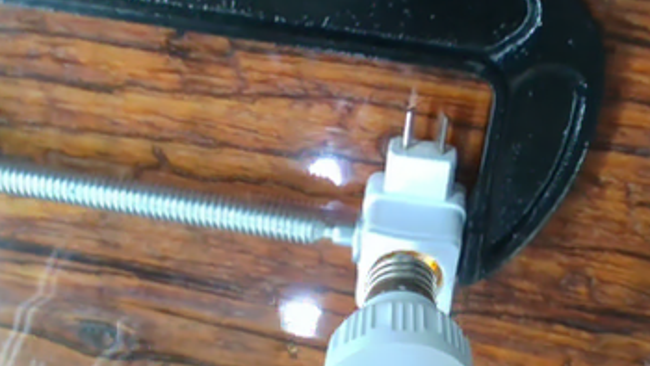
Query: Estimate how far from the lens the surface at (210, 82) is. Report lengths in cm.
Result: Close to 34.7 cm.
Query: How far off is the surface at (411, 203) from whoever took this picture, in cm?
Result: 33.5 cm.
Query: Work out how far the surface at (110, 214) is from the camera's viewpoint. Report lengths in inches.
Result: I'd estimate 15.4 in.
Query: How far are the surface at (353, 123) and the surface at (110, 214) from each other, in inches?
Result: Around 4.8 in, point to point.
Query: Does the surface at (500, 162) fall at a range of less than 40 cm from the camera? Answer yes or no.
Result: Yes.
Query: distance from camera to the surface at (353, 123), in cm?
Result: It's roughly 34.6 cm from the lens.
